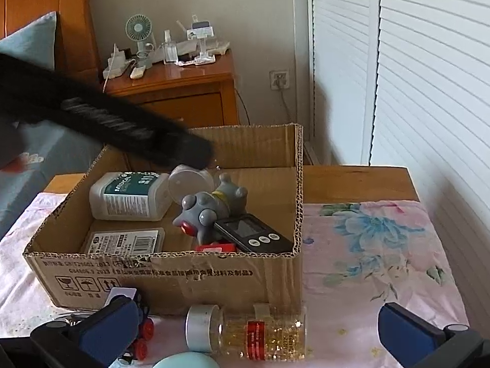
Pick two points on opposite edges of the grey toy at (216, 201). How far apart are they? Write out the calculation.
Actual size: about 7.3 cm
Endpoints: (183, 232), (235, 185)
Size in the image = sqrt((235 - 183)^2 + (232 - 185)^2) = 70 px
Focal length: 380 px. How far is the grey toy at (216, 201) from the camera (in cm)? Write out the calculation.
Depth = focal length * actual size / size in the image = 380 * 7.3 / 70 = 39.6 cm
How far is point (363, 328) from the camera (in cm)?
30.2
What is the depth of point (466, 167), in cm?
47.3
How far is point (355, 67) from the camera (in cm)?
94.4
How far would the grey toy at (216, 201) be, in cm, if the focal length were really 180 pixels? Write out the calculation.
Depth = focal length * actual size / size in the image = 180 * 7.3 / 70 = 18.8 cm
